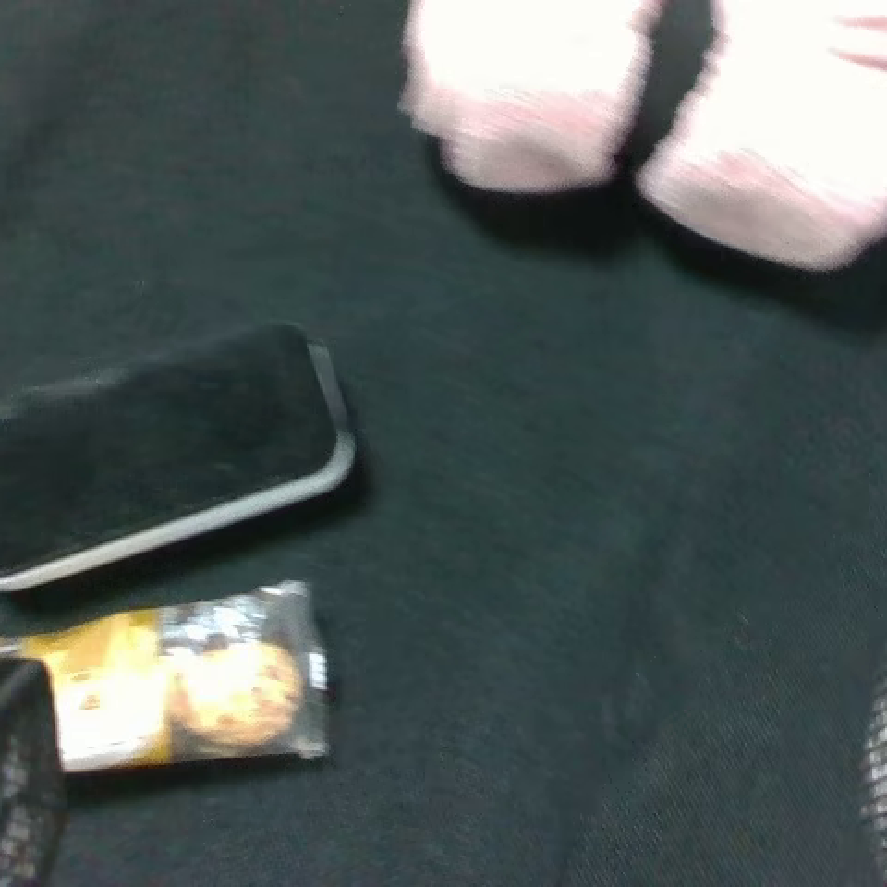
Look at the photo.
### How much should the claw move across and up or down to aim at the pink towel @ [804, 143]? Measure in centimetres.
right by 13.0 cm / up by 2.1 cm

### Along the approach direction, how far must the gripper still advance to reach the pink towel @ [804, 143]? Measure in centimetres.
~28.0 cm

